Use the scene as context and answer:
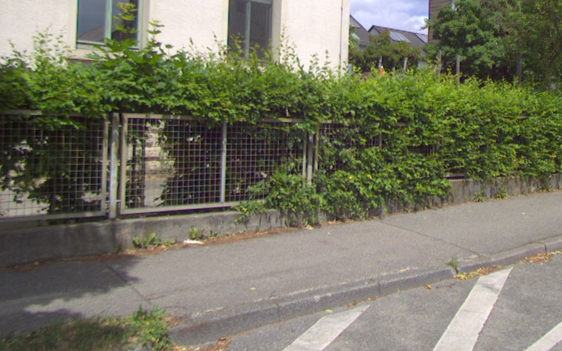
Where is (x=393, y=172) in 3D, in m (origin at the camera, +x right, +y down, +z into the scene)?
(1.49, -0.04, 7.59)

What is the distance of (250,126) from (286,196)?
35.8 inches

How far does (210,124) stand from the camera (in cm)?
666

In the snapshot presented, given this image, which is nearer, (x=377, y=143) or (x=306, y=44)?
(x=377, y=143)

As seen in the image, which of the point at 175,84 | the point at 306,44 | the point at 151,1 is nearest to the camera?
the point at 175,84

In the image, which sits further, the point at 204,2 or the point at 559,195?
the point at 204,2

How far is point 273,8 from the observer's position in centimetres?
1158

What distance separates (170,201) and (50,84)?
191 cm

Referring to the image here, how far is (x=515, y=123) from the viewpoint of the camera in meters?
9.03

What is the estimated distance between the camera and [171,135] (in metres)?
6.13

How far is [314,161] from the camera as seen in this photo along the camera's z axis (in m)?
7.07

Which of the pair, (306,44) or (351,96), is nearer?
(351,96)

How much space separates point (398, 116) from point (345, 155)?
1.78 m

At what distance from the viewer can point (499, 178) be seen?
29.1 feet

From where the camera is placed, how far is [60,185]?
621cm

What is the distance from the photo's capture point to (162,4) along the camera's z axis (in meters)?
10.2

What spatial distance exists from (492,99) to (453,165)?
1.29 m

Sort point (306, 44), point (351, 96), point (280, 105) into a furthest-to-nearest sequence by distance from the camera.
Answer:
point (306, 44), point (351, 96), point (280, 105)

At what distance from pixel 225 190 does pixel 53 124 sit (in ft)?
7.23

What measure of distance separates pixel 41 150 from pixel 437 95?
526 cm

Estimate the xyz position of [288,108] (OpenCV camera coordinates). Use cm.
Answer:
(9, -75, 672)

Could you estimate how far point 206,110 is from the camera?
604 centimetres

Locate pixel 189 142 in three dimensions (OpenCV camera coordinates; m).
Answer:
(-1.04, -0.37, 6.69)
